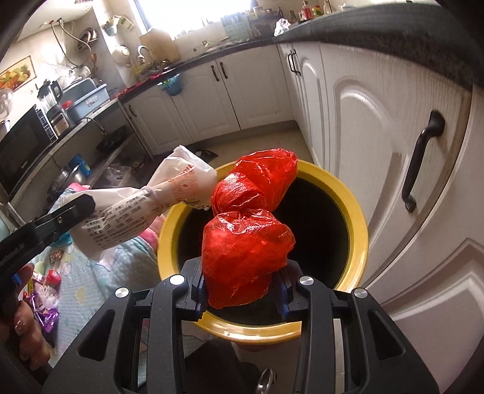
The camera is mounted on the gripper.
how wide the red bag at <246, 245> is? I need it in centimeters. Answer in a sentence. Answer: The physical width of the red bag at <246, 245> comes out to 4.4 cm.
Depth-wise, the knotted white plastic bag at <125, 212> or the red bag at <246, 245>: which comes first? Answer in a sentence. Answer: Between the knotted white plastic bag at <125, 212> and the red bag at <246, 245>, the one more in the foreground is the red bag.
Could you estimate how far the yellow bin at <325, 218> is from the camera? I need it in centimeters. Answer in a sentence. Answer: The z-distance from the camera to the yellow bin at <325, 218> is 26.4 cm.
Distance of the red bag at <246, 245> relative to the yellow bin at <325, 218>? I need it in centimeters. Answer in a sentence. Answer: Taking depth into account, the yellow bin at <325, 218> and the red bag at <246, 245> are 22.2 cm apart.
